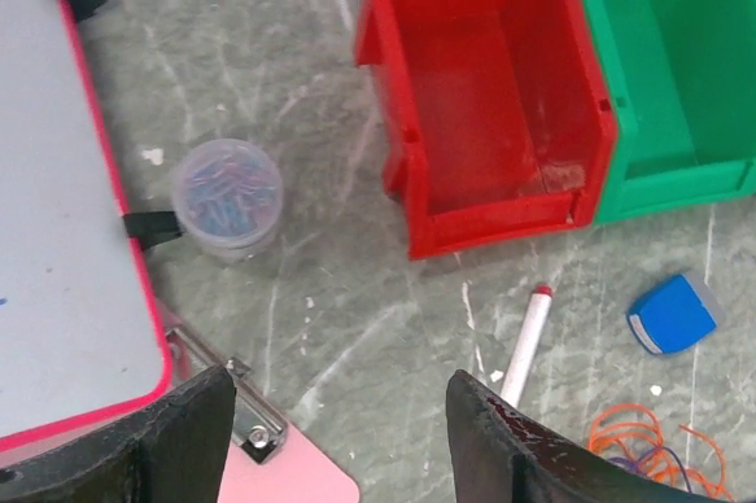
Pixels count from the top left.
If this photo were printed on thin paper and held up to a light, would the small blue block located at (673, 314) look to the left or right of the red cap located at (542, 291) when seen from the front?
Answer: Right.
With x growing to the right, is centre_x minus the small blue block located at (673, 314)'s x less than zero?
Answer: Yes.
